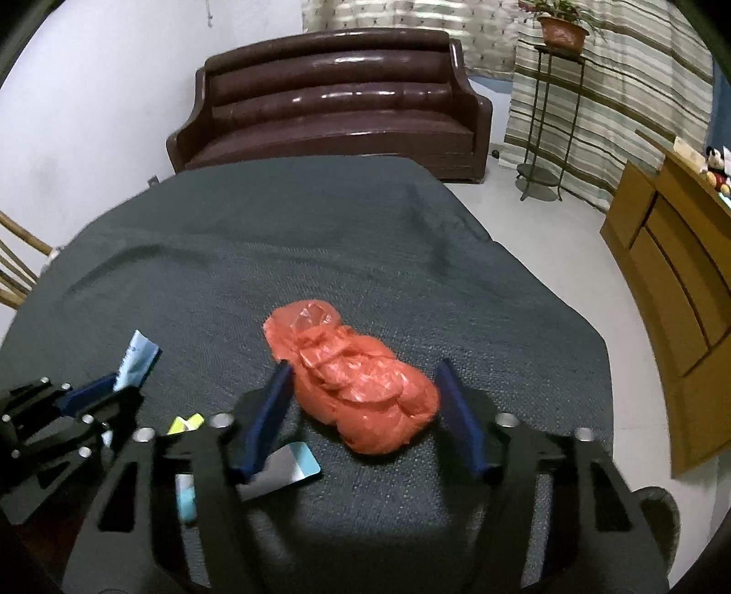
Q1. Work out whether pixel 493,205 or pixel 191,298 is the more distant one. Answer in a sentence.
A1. Comparing pixel 493,205 with pixel 191,298, the object at greater depth is pixel 493,205.

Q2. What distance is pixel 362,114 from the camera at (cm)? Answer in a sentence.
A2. The camera is separated from pixel 362,114 by 146 cm.

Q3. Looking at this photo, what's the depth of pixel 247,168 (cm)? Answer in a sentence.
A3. Looking through the camera, pixel 247,168 is about 39 cm away.

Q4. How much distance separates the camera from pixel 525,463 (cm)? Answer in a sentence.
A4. Pixel 525,463 is at a depth of 5 cm.

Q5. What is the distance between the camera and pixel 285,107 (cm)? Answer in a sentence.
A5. Looking through the camera, pixel 285,107 is about 146 cm away.

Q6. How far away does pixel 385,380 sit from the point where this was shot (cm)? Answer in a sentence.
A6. Pixel 385,380 appears at a camera distance of 10 cm.

